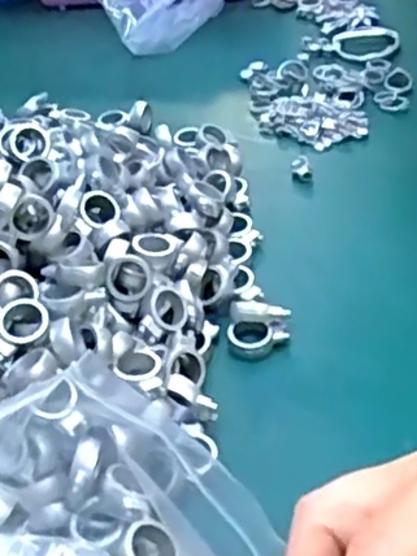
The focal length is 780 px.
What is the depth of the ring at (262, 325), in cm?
44.5
